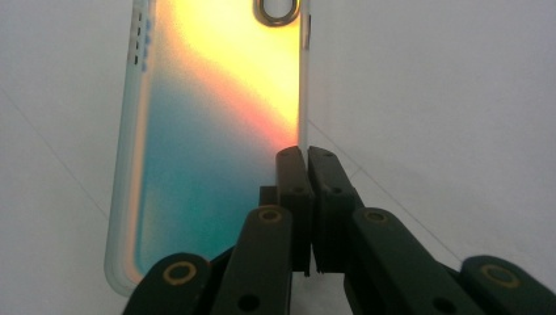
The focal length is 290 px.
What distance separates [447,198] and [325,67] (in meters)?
0.072

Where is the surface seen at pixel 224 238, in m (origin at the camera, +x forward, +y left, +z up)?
(0.100, 0.018, -0.028)

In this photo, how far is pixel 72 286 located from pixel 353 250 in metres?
0.129

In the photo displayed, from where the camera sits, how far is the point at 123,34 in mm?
139

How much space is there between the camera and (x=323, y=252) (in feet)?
0.244

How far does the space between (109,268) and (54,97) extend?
8.9 cm

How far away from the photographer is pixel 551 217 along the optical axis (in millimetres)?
105

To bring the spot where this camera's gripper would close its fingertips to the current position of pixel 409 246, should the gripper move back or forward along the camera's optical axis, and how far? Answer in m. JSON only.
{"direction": "back", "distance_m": 0.052}

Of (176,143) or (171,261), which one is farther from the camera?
(176,143)

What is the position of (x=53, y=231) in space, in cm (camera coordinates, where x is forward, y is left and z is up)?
(13.1, 10.4, -3.4)

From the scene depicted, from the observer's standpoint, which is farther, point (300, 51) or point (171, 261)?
point (300, 51)

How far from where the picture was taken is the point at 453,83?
0.115 m

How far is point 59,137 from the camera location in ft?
0.448

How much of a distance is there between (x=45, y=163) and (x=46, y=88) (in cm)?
3.8

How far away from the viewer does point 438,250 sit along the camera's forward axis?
0.355 feet

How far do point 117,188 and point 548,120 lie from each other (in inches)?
6.74

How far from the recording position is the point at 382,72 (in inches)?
4.72

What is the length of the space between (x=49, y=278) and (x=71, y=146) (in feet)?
0.200

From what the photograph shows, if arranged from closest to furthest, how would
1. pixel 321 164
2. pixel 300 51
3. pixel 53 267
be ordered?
pixel 321 164
pixel 300 51
pixel 53 267

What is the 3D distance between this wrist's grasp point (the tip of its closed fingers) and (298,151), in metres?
0.018

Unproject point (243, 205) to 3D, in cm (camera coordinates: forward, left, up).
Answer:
(10.0, 1.2, -1.7)

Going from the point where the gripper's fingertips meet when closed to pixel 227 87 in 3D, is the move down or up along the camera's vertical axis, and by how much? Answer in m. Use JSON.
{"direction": "up", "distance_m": 0.033}

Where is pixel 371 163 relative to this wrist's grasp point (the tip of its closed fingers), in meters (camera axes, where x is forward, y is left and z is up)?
(0.003, -0.029, 0.004)

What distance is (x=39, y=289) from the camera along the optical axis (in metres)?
0.128

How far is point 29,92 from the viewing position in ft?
0.466

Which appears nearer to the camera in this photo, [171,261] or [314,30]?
[171,261]

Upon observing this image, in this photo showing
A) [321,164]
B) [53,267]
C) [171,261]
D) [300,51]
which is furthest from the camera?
[53,267]
